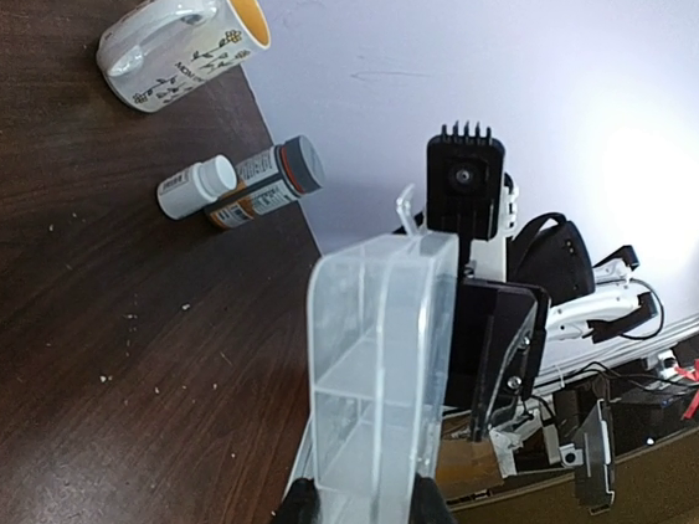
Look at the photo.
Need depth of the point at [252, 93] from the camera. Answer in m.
It's roughly 0.588 metres from the lens.
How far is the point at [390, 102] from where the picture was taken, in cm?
Approximately 63.5 centimetres.
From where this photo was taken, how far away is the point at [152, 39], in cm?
That's 24.9 centimetres.
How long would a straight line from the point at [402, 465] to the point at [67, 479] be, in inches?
About 7.1 inches.
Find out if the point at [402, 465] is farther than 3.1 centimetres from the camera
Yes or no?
Yes
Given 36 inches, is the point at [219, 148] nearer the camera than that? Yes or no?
Yes
